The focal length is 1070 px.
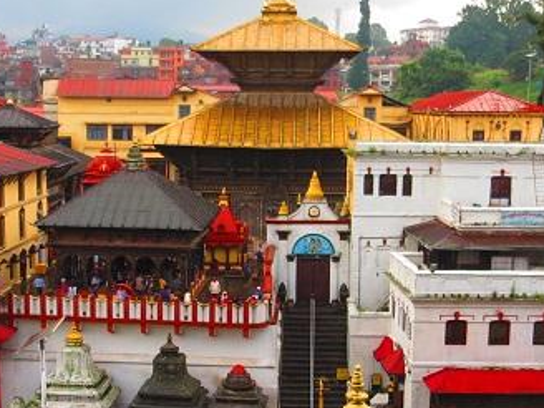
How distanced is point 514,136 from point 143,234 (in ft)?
80.4

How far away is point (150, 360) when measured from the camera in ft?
96.1

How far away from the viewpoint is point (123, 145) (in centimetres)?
6418

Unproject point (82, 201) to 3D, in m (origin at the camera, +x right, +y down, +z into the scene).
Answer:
(-5.54, -0.06, 31.59)

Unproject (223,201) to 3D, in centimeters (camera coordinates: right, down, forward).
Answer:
(-153, -7, 3364)

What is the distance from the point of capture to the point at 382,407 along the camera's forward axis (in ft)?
94.8

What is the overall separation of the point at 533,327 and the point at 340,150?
13986 millimetres

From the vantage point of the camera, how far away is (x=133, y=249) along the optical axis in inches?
1206

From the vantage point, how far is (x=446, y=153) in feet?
104

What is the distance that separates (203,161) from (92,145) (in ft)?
86.5

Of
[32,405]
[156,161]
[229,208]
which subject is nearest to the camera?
[32,405]

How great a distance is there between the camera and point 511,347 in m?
26.0

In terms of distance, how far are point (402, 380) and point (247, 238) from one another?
1018 centimetres

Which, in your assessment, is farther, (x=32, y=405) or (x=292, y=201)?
(x=292, y=201)

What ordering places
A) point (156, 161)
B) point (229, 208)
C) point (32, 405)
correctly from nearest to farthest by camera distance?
point (32, 405)
point (229, 208)
point (156, 161)

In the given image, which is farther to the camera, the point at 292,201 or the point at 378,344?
the point at 292,201

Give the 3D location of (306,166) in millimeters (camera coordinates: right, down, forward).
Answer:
(1246, -1355, 39016)

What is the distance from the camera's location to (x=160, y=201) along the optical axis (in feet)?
103

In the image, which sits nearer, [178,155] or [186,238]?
[186,238]

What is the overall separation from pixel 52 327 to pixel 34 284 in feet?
6.25

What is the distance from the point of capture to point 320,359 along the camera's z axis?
99.8 feet

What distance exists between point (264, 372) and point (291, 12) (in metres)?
18.6

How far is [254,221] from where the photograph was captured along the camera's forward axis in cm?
3891
